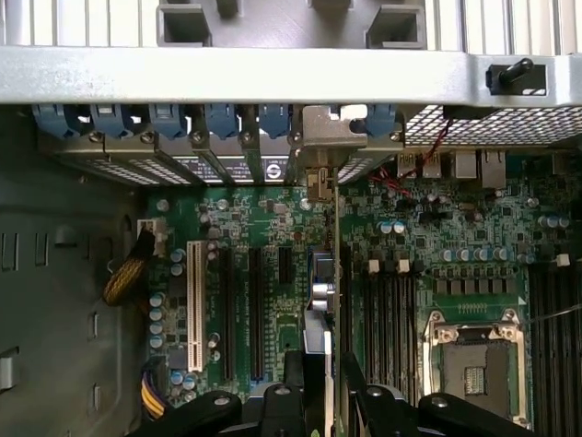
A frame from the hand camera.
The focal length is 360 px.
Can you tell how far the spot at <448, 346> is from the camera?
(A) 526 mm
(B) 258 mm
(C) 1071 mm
(B) 258 mm

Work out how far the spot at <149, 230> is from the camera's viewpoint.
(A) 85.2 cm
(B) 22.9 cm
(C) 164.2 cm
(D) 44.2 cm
(B) 22.9 cm

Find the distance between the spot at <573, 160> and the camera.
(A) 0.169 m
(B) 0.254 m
(B) 0.254 m

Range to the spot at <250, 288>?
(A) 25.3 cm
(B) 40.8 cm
(A) 25.3 cm

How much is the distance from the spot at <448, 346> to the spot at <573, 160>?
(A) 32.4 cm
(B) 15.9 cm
(B) 15.9 cm

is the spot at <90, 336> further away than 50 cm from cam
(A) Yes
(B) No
(B) No

